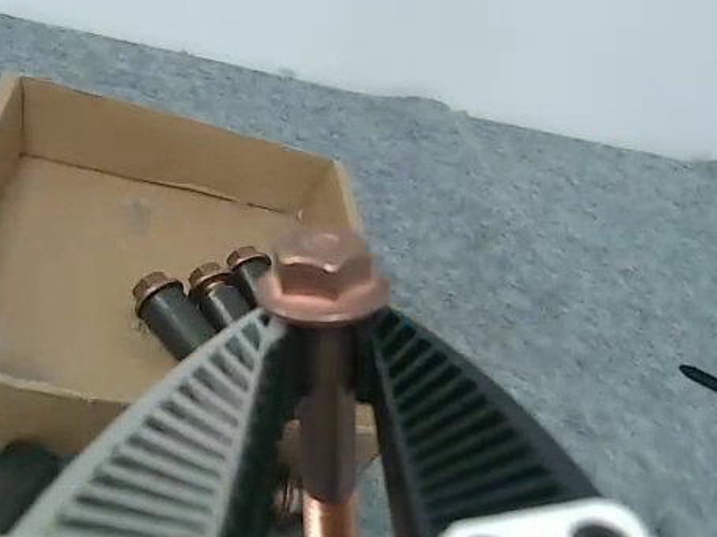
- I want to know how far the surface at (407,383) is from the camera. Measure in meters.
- Looks like 0.103 m.
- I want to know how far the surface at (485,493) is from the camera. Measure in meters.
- Looks like 0.084 m.
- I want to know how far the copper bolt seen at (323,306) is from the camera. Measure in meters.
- Looks like 0.112 m.
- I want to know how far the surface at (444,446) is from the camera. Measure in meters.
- Looks like 0.092 m.
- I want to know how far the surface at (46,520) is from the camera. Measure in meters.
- Looks like 0.081 m.
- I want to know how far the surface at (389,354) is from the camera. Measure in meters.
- Looks like 0.109 m.
